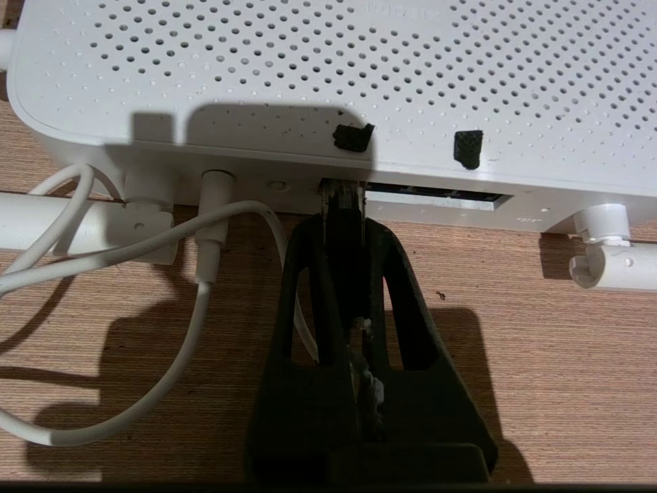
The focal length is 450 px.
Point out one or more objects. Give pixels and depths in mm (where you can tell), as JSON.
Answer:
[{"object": "ethernet cable", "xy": [345, 239]}, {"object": "desk", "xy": [583, 383], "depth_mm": 140}]

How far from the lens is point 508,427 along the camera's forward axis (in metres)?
0.132

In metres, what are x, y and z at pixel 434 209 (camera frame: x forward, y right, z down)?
(0.134, 0.031, -0.011)

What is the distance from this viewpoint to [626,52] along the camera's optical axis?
136 mm

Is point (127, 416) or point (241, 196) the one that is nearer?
point (127, 416)

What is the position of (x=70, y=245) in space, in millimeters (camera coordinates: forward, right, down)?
(100, -60, 0)

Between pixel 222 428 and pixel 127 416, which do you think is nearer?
pixel 127 416

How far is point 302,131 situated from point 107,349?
0.257 ft

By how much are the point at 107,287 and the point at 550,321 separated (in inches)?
5.35

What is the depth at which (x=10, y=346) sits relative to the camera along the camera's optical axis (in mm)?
113

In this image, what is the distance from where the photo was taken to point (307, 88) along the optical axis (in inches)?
4.42

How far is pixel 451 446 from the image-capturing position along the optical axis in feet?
0.223

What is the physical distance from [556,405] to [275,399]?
100 millimetres

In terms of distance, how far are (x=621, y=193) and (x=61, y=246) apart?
14.3 centimetres

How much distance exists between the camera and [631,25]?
0.140m

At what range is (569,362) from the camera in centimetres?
14.1

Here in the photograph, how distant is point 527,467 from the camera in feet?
0.424
